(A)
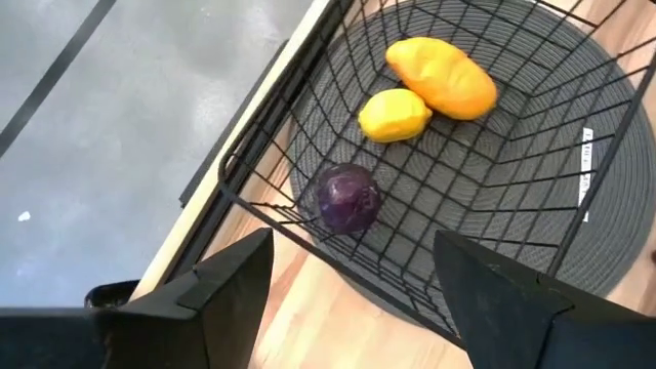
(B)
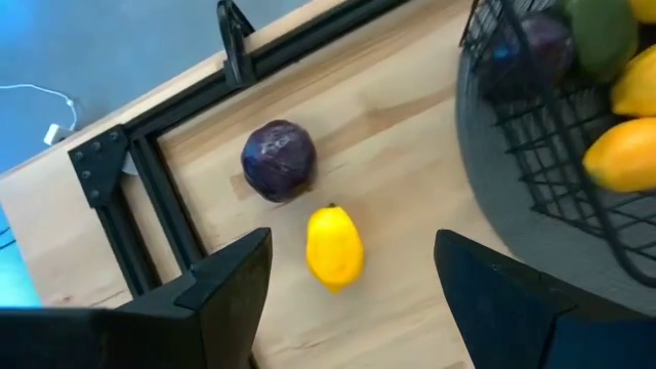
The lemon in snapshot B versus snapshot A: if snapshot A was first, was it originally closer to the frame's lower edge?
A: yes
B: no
B: no

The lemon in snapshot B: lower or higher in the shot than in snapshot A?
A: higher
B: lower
B: lower

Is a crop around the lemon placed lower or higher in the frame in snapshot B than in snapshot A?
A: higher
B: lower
B: lower

